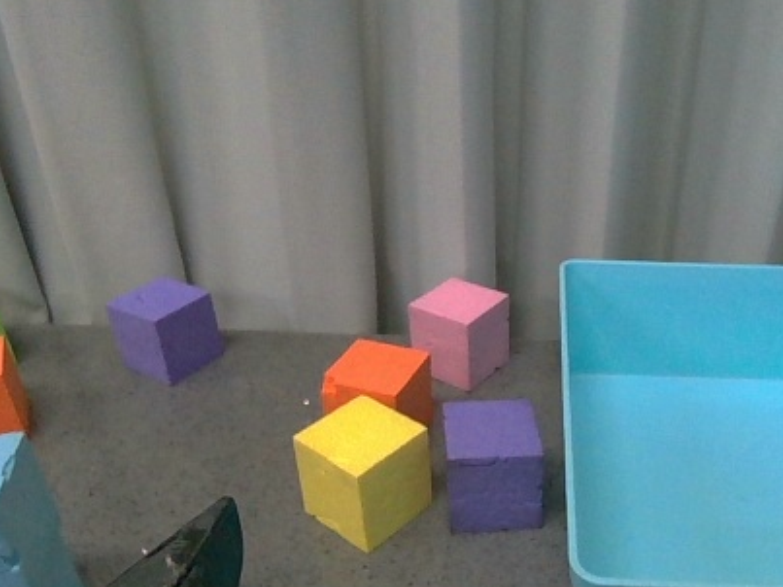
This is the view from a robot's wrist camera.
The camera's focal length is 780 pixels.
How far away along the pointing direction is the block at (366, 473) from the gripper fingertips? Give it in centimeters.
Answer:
About 27.0 cm.
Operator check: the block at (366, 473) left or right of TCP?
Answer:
left
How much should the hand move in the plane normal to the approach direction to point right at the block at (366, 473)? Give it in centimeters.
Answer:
Left by 7.4 cm, down by 21.4 cm.
